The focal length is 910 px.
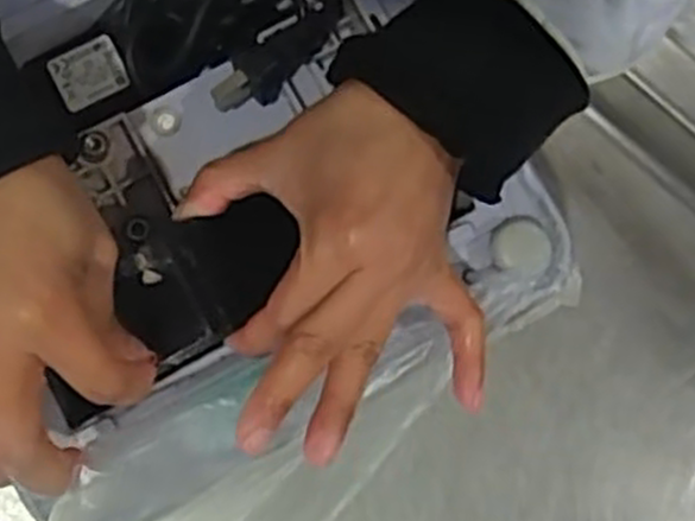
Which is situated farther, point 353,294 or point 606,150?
point 606,150

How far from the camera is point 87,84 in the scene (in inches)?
15.20

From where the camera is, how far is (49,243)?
287mm

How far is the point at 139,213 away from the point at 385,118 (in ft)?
0.38

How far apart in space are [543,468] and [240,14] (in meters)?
0.28

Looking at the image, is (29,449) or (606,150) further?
(606,150)

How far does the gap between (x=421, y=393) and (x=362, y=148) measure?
0.10 metres

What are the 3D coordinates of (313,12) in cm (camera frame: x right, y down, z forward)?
(-1.5, -10.7, 39.0)

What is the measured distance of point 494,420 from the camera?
1.636ft

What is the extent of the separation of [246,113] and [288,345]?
118 millimetres

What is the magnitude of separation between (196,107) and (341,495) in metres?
0.17

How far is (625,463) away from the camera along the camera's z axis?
507 mm

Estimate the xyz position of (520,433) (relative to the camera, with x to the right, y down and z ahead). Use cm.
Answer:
(8.7, 8.8, 50.1)

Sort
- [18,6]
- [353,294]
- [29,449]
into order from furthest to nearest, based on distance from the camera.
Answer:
[18,6]
[353,294]
[29,449]

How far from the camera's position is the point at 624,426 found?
1.665ft

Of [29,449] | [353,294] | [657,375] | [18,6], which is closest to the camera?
[29,449]

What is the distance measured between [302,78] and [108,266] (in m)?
0.13

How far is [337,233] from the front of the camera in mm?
318

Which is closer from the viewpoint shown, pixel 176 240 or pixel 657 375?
pixel 176 240

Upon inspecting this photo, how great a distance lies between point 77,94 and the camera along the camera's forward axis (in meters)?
0.39

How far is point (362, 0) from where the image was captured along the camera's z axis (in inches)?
15.42

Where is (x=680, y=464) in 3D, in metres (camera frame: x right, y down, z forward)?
(0.166, 0.103, 0.509)

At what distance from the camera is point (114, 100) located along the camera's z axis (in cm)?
38.4
